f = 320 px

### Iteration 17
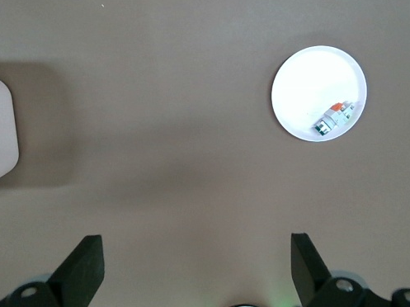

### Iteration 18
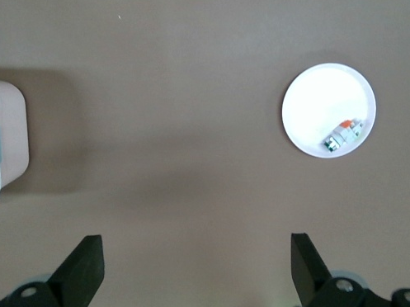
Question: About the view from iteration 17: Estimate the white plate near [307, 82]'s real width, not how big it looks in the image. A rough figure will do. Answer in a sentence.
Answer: The estimated width of the white plate near [307, 82] is 0.19 metres.

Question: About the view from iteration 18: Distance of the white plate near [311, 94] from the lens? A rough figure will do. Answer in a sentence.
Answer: Looking through the camera, the white plate near [311, 94] is about 0.63 metres away.

